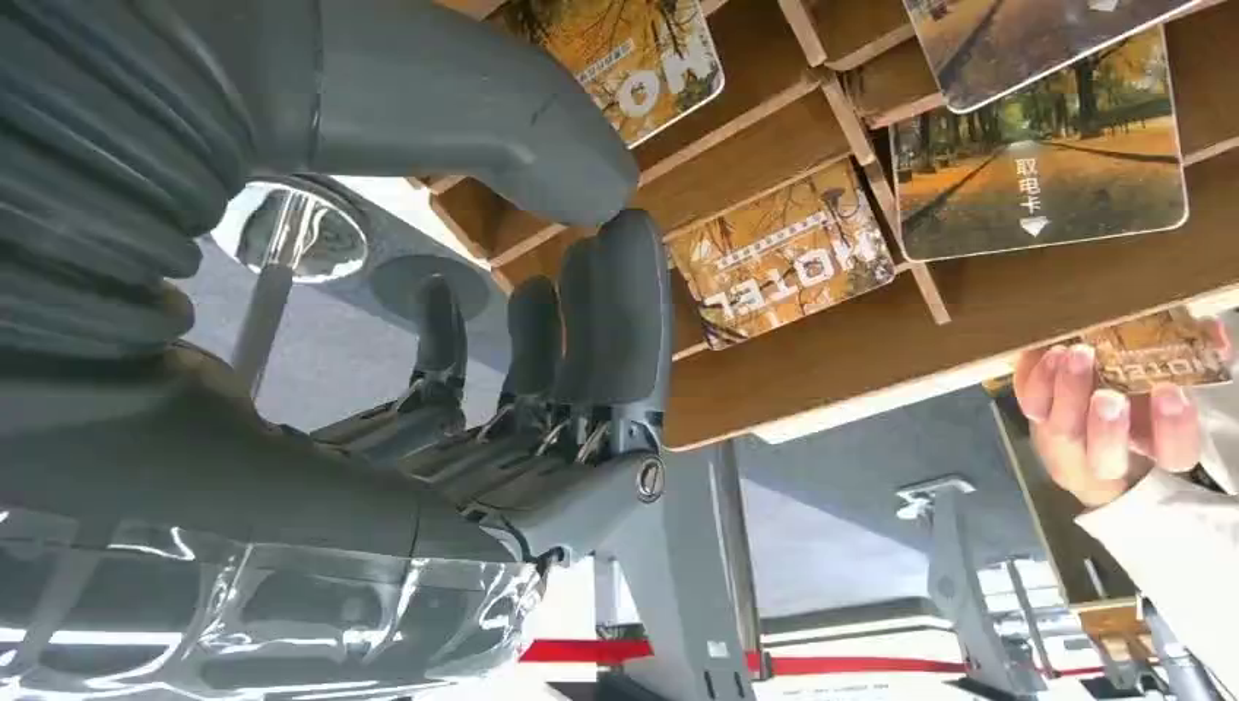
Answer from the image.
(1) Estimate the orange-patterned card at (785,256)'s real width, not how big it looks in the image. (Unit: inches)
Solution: 1.4in
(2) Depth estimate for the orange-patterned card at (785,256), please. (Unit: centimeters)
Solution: 17.7cm
